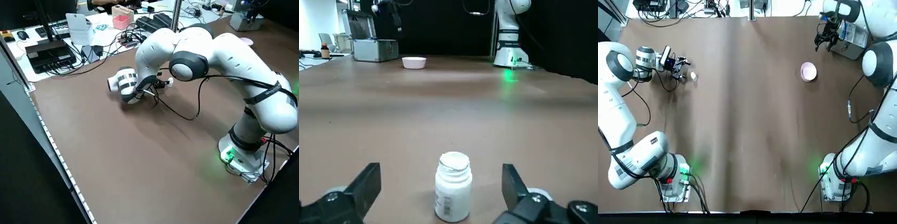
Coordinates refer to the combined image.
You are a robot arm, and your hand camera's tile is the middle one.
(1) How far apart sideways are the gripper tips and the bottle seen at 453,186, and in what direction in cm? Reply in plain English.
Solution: 0.8 centimeters to the right to line up with the bottle seen at 453,186.
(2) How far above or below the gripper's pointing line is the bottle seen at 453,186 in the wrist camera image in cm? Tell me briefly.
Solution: That's 2.5 centimeters down, gripper frame.
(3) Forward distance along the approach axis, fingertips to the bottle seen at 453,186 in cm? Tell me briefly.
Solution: 1.6 centimeters in the pointing direction.
